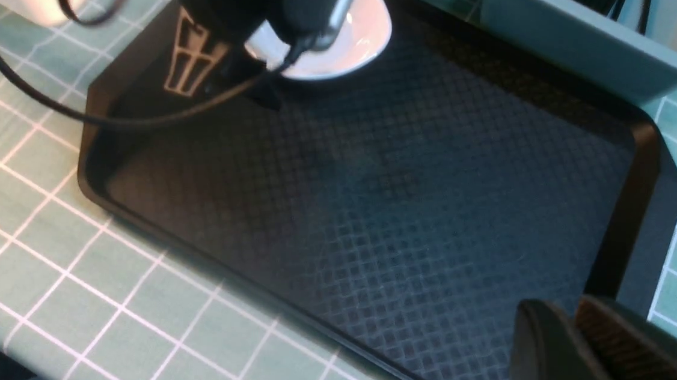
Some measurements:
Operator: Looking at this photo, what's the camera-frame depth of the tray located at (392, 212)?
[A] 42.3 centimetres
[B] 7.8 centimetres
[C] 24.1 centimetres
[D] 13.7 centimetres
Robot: A
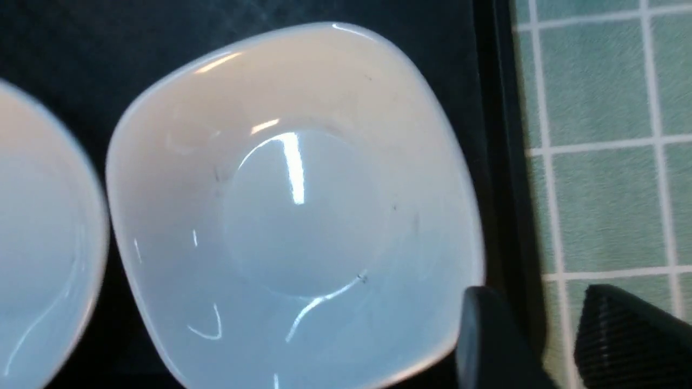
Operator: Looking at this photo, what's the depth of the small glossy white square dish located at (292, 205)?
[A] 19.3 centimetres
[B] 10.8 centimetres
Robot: A
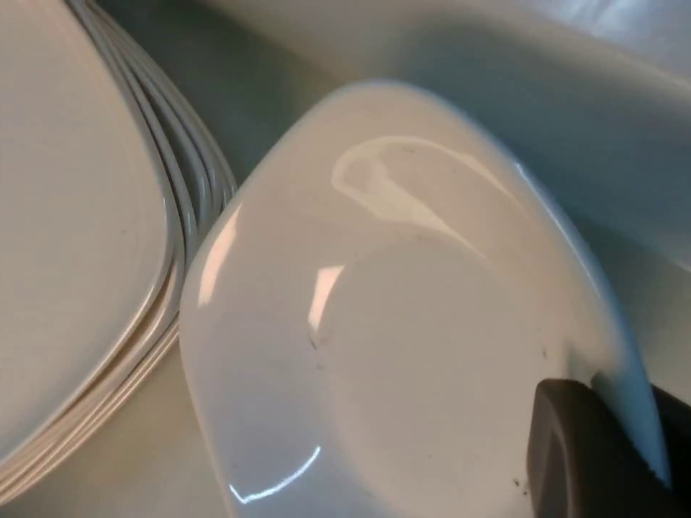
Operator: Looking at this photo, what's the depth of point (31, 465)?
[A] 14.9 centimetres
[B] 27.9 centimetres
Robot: B
